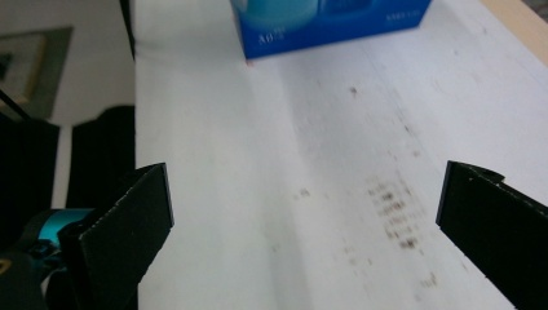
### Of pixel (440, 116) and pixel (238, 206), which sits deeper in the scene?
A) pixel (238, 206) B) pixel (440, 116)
B)

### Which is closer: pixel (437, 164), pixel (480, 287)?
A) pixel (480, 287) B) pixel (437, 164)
A)

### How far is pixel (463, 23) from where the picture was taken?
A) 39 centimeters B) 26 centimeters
A)

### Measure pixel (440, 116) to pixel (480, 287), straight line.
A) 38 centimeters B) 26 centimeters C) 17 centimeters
C)

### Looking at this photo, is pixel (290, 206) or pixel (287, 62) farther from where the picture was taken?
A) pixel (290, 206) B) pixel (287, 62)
B)

